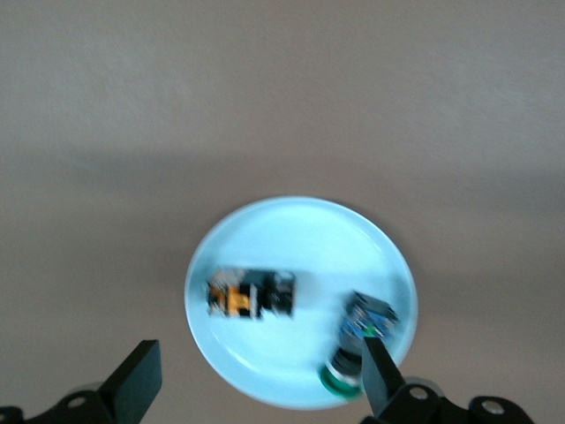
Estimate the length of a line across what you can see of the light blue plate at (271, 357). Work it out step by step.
Actual size ~ 18.4 cm
Edge pixels: (210, 363), (387, 237)
Apparent size = sqrt((387 - 210)**2 + (363 - 237)**2) = 217 px
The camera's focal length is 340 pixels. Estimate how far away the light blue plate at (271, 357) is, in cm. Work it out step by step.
Distance from the camera = focal length * actual size / apparent size = 340 * 18.4 / 217 = 28.8 cm
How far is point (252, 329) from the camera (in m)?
0.299
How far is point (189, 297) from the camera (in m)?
0.281
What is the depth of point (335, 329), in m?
0.291
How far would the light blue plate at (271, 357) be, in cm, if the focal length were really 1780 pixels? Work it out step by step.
Distance from the camera = focal length * actual size / apparent size = 1780 * 18.4 / 217 = 150.9 cm
